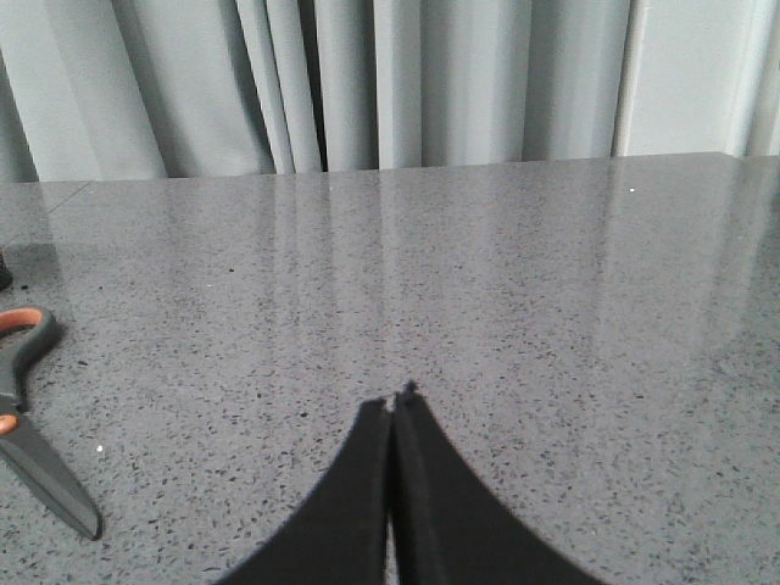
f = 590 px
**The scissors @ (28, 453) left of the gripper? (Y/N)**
Y

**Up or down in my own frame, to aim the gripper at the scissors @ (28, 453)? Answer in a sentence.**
In the gripper frame, the vertical direction toward the scissors @ (28, 453) is down.

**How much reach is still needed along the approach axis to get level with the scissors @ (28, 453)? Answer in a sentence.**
Depth-wise, along the approach, the scissors @ (28, 453) lies in front of the fingers by 10.4 cm.

